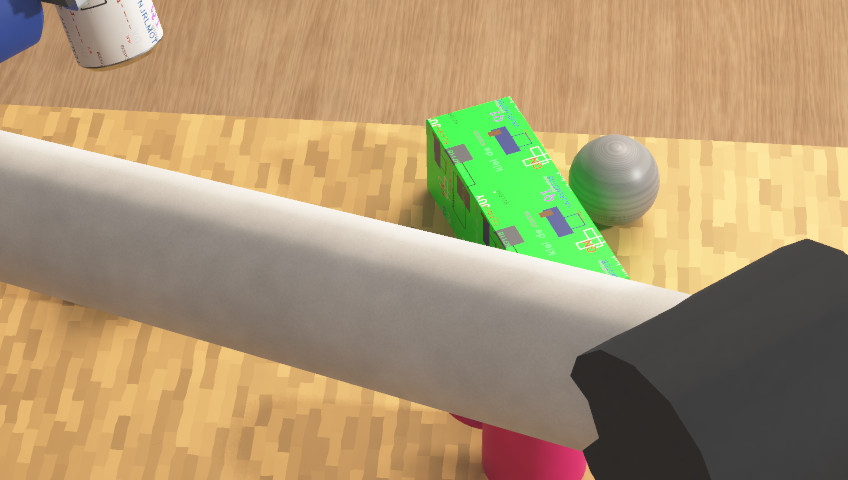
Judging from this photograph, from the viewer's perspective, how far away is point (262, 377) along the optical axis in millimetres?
1473

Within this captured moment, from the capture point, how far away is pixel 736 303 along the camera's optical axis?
2.512 feet

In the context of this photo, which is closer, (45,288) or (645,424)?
(645,424)

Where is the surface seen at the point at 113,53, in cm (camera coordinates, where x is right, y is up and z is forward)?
(-17.7, 10.7, 122.0)

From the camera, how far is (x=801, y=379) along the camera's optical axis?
2.453 ft

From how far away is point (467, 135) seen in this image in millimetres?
1541

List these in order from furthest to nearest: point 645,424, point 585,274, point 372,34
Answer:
point 372,34 > point 585,274 > point 645,424

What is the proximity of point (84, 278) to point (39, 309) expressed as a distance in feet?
1.983

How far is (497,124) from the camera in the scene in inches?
60.97

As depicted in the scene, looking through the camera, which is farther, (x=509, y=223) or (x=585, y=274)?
(x=509, y=223)

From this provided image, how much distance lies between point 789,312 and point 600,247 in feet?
2.296

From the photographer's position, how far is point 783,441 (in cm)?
74.3

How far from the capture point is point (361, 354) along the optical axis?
33.37 inches

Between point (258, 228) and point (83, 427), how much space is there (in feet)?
1.964

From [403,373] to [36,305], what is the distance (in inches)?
28.95

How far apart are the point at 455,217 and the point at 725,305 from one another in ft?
2.600

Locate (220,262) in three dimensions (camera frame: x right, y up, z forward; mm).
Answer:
(-84, -9, 882)

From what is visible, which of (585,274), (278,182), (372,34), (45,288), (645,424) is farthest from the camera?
(372,34)

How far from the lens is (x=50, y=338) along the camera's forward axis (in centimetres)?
150.0

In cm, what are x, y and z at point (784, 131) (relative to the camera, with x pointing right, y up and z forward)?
(45.3, 13.6, 268.4)

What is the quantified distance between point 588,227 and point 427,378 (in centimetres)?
65.5

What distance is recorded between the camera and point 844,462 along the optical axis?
0.762 metres
